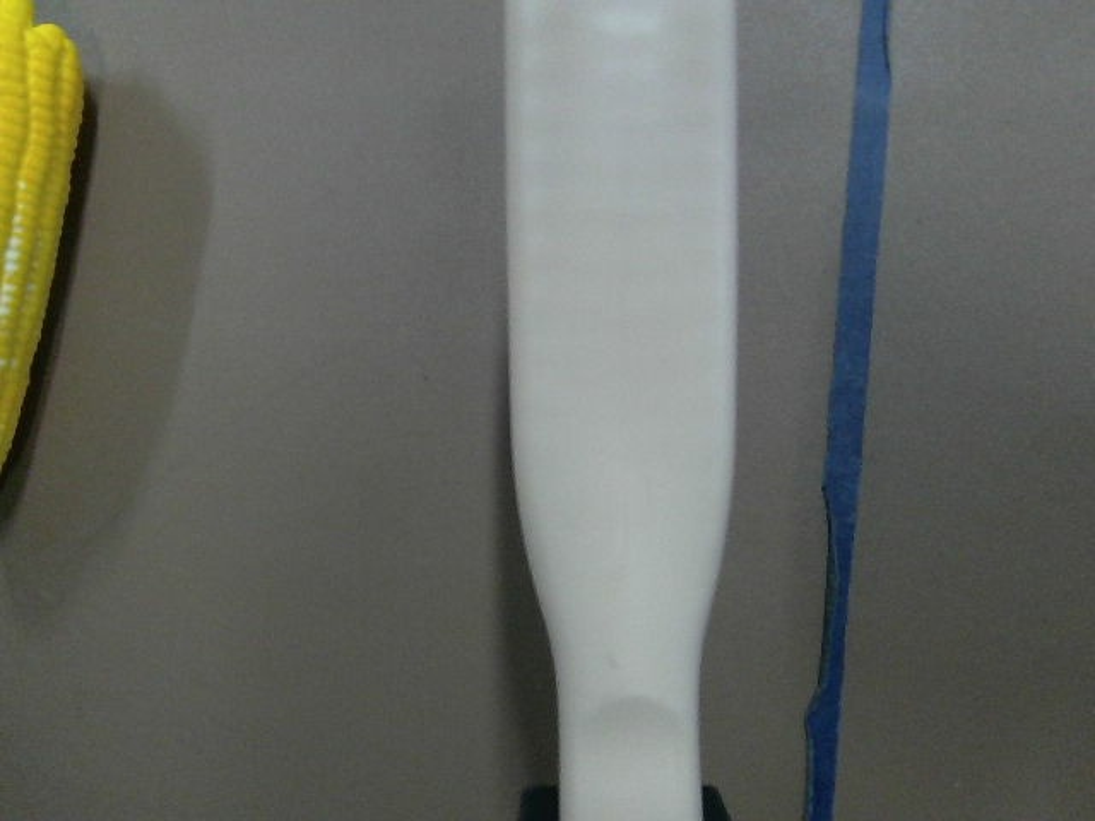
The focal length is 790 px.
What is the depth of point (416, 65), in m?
0.255
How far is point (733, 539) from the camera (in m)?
0.229
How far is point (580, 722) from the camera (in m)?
0.132
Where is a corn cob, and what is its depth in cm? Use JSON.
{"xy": [35, 204], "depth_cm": 25.4}
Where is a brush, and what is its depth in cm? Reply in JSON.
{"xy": [627, 342], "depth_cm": 12.8}
